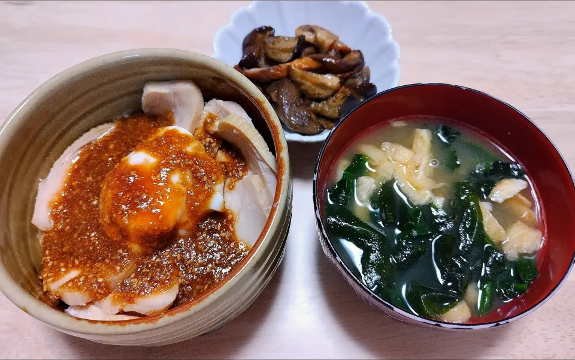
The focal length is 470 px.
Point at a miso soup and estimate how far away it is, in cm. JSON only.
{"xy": [434, 218], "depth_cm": 21.8}
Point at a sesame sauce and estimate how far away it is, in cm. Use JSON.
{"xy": [135, 205], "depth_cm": 19.3}
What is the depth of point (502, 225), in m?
0.220
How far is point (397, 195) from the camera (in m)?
0.224
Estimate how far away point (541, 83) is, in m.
0.293
